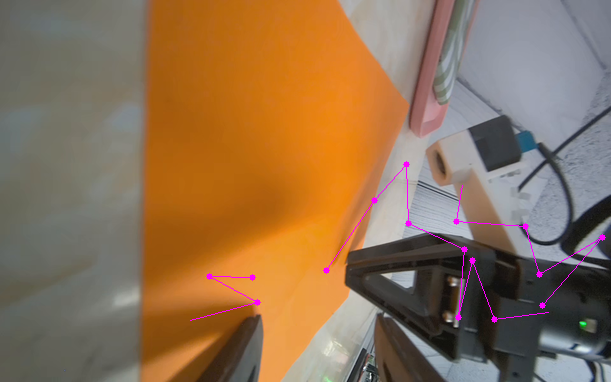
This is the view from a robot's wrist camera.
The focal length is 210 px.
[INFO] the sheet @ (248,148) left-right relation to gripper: left
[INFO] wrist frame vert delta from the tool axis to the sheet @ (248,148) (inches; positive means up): 2.8
